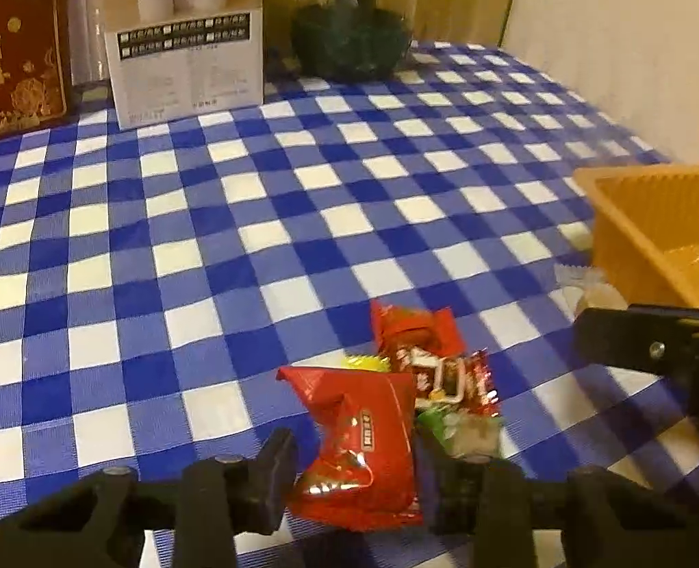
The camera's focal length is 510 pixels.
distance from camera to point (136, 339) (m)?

0.245 m.

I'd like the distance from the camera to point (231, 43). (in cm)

38.7 cm.

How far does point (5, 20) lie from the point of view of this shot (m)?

0.306 m.

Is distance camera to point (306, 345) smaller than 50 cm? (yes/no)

Yes.

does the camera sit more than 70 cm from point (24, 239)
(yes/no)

No.

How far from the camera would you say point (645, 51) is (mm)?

467 mm.

